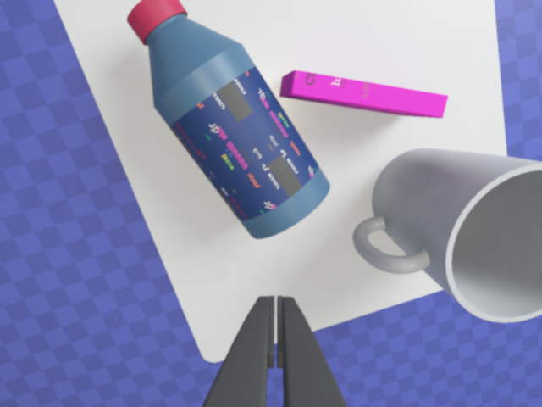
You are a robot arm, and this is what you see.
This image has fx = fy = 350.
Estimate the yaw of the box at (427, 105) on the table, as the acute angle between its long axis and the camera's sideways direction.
8 degrees.

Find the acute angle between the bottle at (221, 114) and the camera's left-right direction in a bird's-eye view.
56 degrees.

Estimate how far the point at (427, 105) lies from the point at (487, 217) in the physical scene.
0.10m.

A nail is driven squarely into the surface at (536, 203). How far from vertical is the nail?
88 degrees.

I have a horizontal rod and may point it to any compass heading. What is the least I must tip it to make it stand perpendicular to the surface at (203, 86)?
90 degrees.

